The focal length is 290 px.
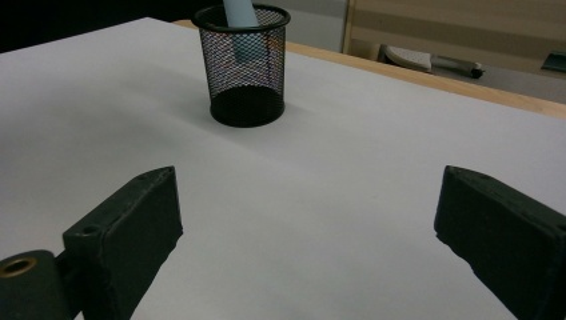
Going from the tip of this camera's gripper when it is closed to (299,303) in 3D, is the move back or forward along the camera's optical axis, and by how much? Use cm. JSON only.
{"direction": "forward", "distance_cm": 5.0}

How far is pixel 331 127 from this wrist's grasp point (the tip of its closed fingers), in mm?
195

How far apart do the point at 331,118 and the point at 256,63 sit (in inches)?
3.97

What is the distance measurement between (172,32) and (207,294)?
512 mm

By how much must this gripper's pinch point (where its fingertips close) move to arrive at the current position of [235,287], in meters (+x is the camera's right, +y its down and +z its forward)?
(-0.036, 0.068, 0.057)

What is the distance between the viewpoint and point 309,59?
441mm

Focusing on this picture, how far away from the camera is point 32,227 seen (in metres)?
0.201

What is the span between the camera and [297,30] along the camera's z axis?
155.7 centimetres

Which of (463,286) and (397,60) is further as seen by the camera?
(397,60)

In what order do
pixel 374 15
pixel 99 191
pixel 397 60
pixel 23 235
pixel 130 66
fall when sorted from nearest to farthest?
pixel 23 235 < pixel 99 191 < pixel 130 66 < pixel 374 15 < pixel 397 60

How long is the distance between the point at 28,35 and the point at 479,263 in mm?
857

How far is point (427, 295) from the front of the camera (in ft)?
0.545

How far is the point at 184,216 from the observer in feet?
0.687

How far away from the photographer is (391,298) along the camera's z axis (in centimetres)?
16.5

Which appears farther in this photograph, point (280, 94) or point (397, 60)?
point (397, 60)

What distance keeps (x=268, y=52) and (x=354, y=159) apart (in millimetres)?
123

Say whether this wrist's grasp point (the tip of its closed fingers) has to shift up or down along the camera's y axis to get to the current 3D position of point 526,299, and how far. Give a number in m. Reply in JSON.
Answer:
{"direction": "down", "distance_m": 0.025}

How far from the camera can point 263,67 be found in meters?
0.267

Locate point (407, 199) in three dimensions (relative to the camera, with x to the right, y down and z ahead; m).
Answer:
(0.096, 0.031, 0.222)

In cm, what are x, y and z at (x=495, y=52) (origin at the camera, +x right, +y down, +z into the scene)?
(86.1, -43.2, 116.1)

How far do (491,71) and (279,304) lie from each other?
233.4 centimetres

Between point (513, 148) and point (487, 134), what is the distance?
0.027 metres

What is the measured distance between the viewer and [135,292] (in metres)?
0.068

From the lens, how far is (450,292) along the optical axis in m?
0.167

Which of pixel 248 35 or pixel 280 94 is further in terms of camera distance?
pixel 280 94

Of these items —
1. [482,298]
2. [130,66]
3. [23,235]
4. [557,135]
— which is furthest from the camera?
[130,66]

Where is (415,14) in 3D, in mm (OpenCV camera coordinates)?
(576, -630, 1244)
